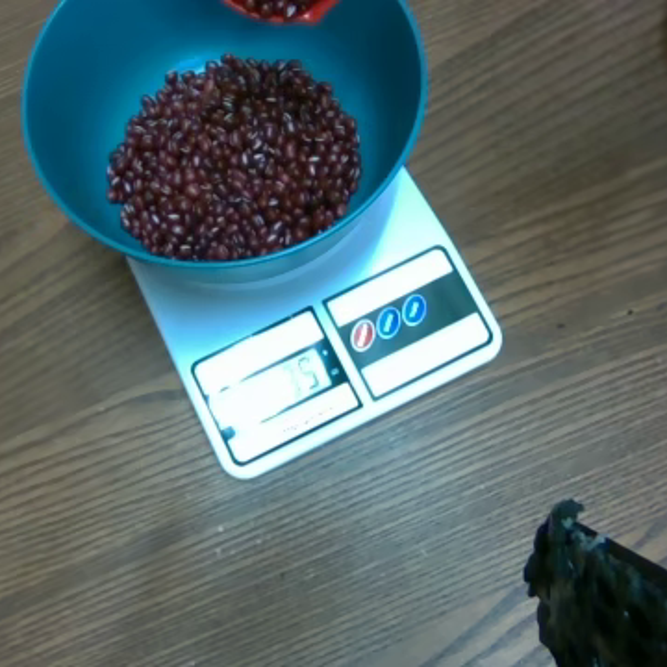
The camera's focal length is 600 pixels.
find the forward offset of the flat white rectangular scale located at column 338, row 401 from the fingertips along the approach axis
178 mm ahead.
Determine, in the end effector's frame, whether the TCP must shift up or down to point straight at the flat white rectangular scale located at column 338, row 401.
Go down.
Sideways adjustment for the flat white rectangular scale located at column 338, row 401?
Maybe 40 mm right.
